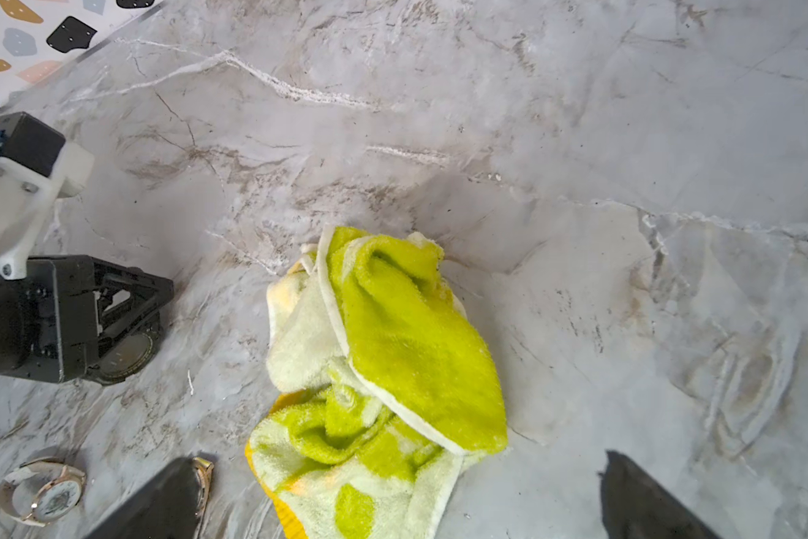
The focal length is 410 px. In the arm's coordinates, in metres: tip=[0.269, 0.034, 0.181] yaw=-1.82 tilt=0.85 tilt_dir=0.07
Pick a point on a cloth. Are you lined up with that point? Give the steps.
Cloth: pixel (388, 413)
Going straight down, the gripper lands at: (491, 434)
Error right in the image: about -0.060 m
Error up in the image: about 0.008 m
Image right, in the arm's axes = (cos(yaw), sin(yaw)) = (cos(-1.82), sin(-1.82)) = (-0.247, -0.969)
Image up, in the arm's axes = (-sin(yaw), cos(yaw)) = (0.969, -0.247)
Move = error right * image right + error up * image up = -0.060 * (-0.247, -0.969) + 0.008 * (0.969, -0.247) = (0.023, 0.056) m
New position = tip + move = (0.269, 0.034) + (0.023, 0.056) = (0.292, 0.090) m
Distance to move = sqrt(0.023^2 + 0.056^2) = 0.061 m
Lined up (within 0.02 m)? 0.061 >= 0.02, so no
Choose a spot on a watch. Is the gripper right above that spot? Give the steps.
Watch: pixel (61, 493)
Going straight down, the gripper lands at: (491, 434)
Error right in the image: about -0.330 m
Error up in the image: about -0.049 m
Image right, in the arm's axes = (cos(yaw), sin(yaw)) = (cos(-1.82), sin(-1.82)) = (-0.247, -0.969)
Image up, in the arm's axes = (-sin(yaw), cos(yaw)) = (0.969, -0.247)
Move = error right * image right + error up * image up = -0.330 * (-0.247, -0.969) + (-0.049) * (0.969, -0.247) = (0.034, 0.332) m
New position = tip + move = (0.269, 0.034) + (0.034, 0.332) = (0.303, 0.366) m
Distance to move = sqrt(0.034^2 + 0.332^2) = 0.334 m
Lined up (within 0.02 m)? 0.334 >= 0.02, so no
